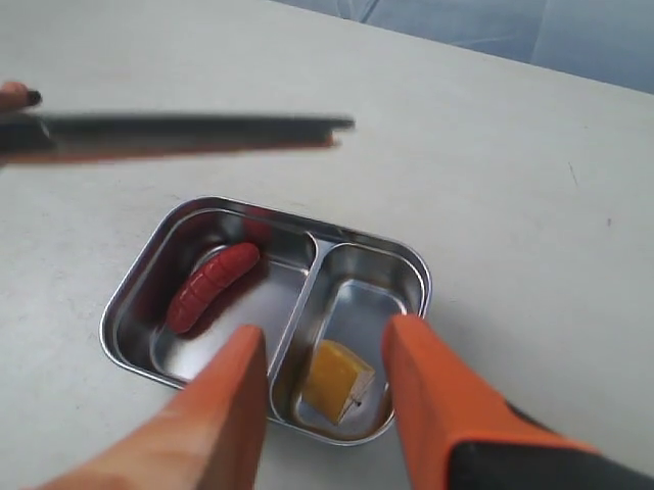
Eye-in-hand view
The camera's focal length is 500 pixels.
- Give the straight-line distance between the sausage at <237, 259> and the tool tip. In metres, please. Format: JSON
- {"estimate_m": 0.318}
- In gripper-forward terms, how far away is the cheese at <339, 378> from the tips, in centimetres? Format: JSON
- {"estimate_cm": 18.9}
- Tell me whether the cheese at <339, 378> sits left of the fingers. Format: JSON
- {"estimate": false}
